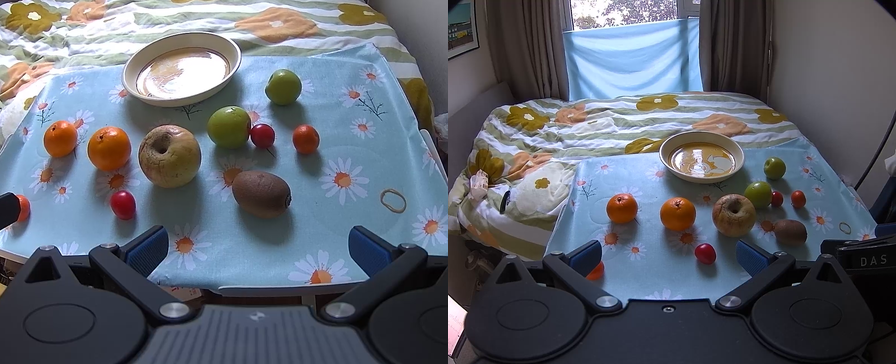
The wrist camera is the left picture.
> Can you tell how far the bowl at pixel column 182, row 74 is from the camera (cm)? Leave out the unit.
44.7
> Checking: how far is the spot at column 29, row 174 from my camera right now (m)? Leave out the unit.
0.373
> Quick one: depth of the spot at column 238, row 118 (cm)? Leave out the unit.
32.8
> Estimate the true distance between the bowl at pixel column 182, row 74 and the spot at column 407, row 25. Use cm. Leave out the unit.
106.6
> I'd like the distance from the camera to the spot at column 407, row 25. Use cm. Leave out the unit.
87.7
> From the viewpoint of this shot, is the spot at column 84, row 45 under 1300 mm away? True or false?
True.
